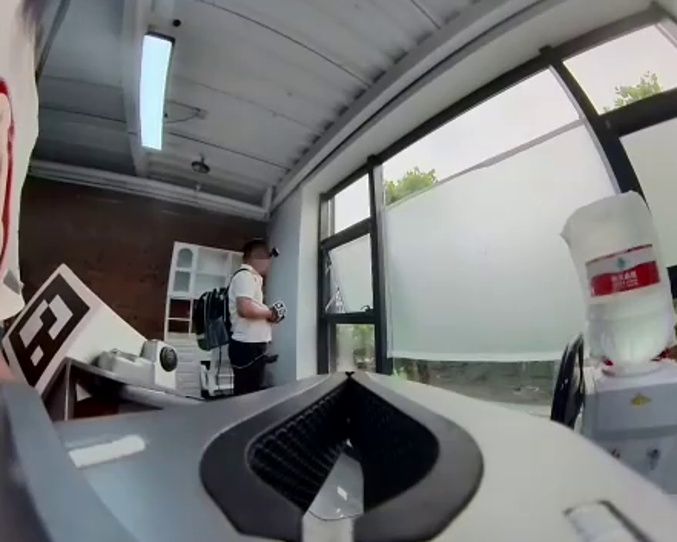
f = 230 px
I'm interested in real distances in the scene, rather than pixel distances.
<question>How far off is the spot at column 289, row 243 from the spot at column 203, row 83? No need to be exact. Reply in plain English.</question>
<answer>Around 1.8 m.</answer>
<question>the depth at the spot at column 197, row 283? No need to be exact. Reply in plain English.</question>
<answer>Its depth is about 2.5 m.</answer>
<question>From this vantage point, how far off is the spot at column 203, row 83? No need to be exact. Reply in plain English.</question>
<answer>1.4 m or so.</answer>
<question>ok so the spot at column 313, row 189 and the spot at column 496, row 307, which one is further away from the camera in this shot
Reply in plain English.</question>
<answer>It would be the spot at column 313, row 189.</answer>
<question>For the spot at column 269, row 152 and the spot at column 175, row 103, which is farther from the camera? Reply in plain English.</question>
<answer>My answer is the spot at column 269, row 152.</answer>
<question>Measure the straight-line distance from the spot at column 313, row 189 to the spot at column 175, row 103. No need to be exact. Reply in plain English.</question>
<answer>Estimated: 1.7 m.</answer>
